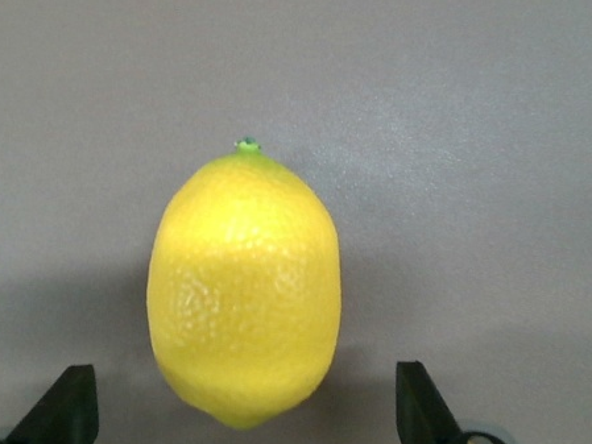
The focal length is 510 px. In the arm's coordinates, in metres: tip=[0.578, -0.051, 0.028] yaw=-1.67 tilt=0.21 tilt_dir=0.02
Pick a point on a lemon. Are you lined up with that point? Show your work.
Lemon: at (244, 264)
Spot straight below the gripper: (247, 372)
Error right in the image ~ 0.001 m
Error up in the image ~ 0.036 m
Image right, in the arm's axes = (cos(yaw), sin(yaw)) = (cos(-1.67), sin(-1.67)) = (-0.099, -0.995)
Image up, in the arm's axes = (-sin(yaw), cos(yaw)) = (0.995, -0.099)
Move = error right * image right + error up * image up = 0.001 * (-0.099, -0.995) + 0.036 * (0.995, -0.099) = (0.036, -0.005) m
New position = tip + move = (0.578, -0.051) + (0.036, -0.005) = (0.614, -0.056) m
Distance to move = sqrt(0.036**2 + (-0.005)**2) = 0.036 m
Lined up (within 0.02 m)? 0.036 >= 0.02, so no
